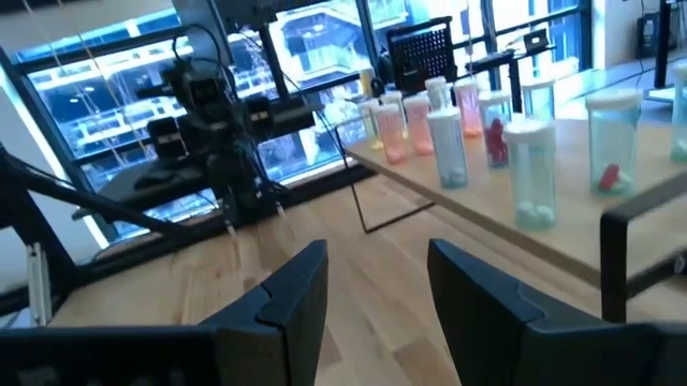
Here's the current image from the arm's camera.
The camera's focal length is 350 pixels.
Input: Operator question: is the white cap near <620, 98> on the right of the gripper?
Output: Yes.
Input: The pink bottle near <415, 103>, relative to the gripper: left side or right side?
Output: For the pink bottle near <415, 103>, it's right.
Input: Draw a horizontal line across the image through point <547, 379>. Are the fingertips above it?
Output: Yes.
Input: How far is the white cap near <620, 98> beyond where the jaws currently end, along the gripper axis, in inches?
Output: About 4.2in, forward only.
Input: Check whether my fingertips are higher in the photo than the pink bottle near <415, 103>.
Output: No.
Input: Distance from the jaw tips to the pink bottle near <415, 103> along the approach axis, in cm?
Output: Roughly 27.5cm ahead of the tips.
